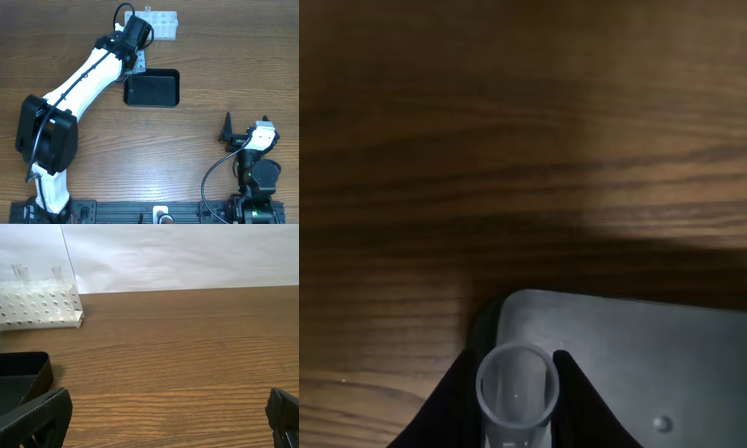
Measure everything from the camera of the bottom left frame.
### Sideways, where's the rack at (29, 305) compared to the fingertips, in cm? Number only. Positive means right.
-29

